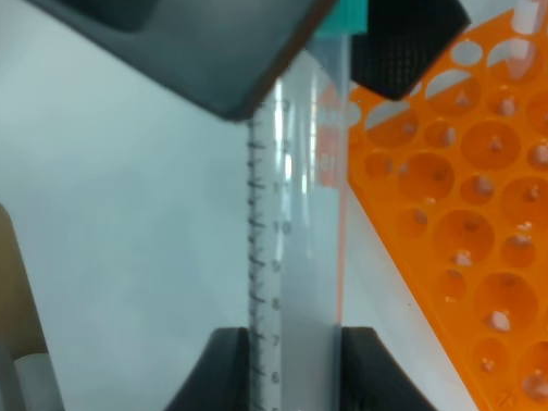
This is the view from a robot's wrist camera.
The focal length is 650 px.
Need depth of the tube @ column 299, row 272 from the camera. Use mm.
110
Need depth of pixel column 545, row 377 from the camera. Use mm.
109
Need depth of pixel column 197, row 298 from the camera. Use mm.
328
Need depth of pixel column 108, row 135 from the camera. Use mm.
367
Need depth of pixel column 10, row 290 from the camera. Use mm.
1089
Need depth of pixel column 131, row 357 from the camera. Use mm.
325
